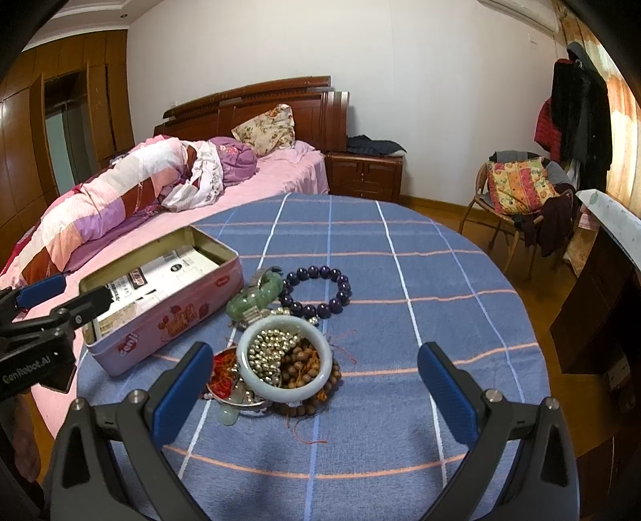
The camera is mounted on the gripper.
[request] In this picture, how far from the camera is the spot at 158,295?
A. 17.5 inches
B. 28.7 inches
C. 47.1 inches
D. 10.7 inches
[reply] D. 10.7 inches
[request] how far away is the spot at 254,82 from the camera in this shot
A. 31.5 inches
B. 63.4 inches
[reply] B. 63.4 inches
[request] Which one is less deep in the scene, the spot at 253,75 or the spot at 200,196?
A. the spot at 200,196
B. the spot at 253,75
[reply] A. the spot at 200,196
